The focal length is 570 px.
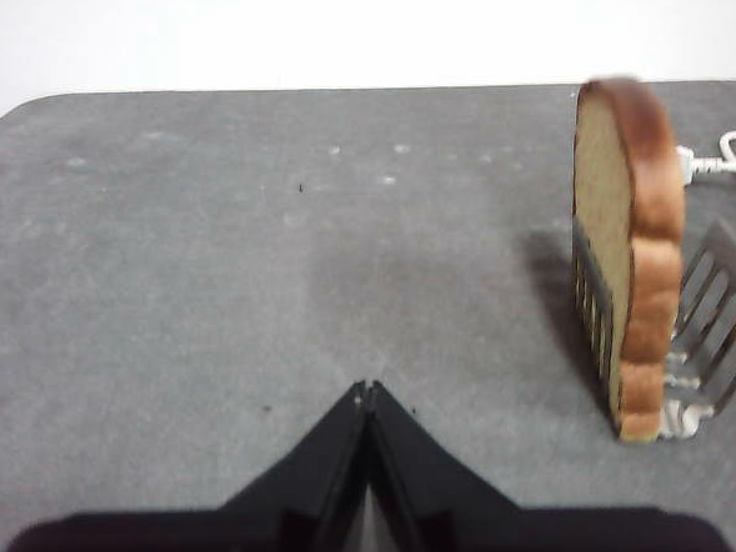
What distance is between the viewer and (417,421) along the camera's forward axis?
0.27m

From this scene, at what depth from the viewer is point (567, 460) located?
250mm

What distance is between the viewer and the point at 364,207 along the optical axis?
446mm

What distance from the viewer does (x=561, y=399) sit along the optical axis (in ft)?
0.92

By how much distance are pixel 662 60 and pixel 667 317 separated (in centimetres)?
60.8

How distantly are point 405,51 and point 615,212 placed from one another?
508mm

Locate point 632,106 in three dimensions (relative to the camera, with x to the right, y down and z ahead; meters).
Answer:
(0.103, -0.066, 0.224)

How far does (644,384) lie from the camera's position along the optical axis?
0.777 ft

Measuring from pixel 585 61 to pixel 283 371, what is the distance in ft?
1.95

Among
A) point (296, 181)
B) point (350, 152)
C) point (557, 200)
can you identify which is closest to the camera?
point (557, 200)

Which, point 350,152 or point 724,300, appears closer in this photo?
point 724,300

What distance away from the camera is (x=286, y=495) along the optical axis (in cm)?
8.1

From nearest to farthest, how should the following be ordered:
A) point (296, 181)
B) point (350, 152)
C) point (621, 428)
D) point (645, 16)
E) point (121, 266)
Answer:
point (621, 428)
point (121, 266)
point (296, 181)
point (350, 152)
point (645, 16)

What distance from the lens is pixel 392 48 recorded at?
26.58 inches

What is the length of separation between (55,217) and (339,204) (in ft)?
0.71

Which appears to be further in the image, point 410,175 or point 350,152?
point 350,152

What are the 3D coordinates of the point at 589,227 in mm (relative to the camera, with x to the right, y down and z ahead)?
(108, -24, 280)

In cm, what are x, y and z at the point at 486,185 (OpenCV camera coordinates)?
(9.9, -7.6, 47.7)

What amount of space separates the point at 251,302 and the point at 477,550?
12.00 inches

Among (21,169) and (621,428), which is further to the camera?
(21,169)

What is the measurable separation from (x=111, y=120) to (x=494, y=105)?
418 mm

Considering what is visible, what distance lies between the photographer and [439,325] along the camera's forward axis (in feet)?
1.07

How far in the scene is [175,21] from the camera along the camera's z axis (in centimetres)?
64.7
